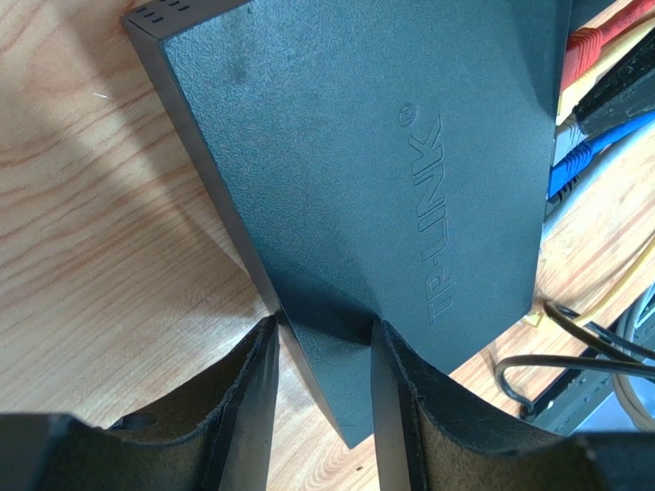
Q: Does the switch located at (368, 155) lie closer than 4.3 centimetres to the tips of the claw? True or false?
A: False.
